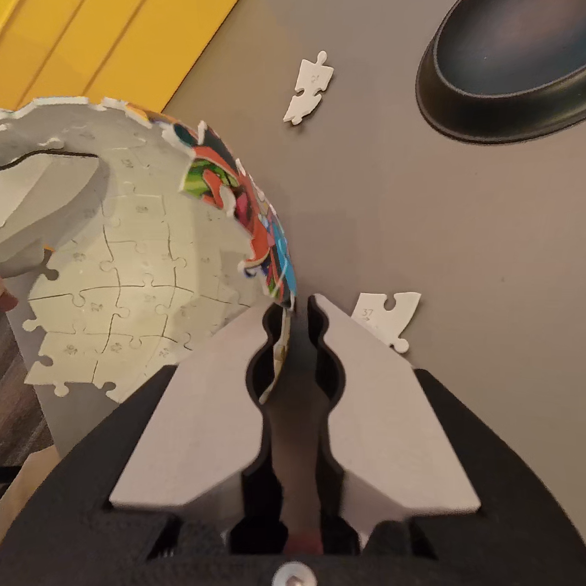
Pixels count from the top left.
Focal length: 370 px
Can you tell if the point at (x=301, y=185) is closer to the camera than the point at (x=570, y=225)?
nope

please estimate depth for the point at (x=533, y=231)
That's 13.5 cm.

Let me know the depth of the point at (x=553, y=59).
14.2 cm.

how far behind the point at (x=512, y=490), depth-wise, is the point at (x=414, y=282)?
The point at (x=414, y=282) is farther by 8.9 cm.

